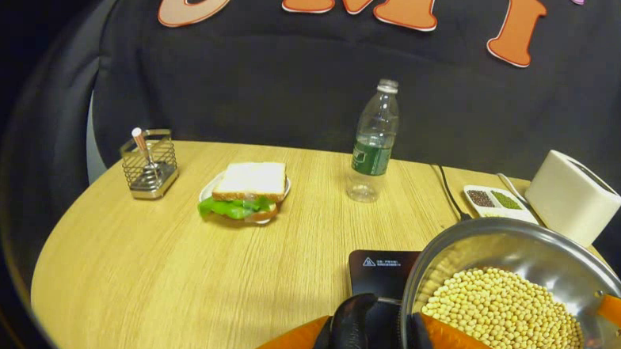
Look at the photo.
From the camera, how far is pixel (566, 99)? Roughly is fine. Reply in plain English.
Around 14 inches.

Which of these is closer to the viewer: pixel (413, 36) or pixel (499, 335)? Reply in plain English.
Pretty sure it's pixel (499, 335).

How far apart are pixel (443, 177) and pixel (499, 335) in real space, point to point? Roughly is fine. Reply in plain English.
Around 18 inches.

Determine the distance from pixel (391, 41) to pixel (248, 250). Roughly is fine. Reply in plain English.
That's roughly 20 inches.

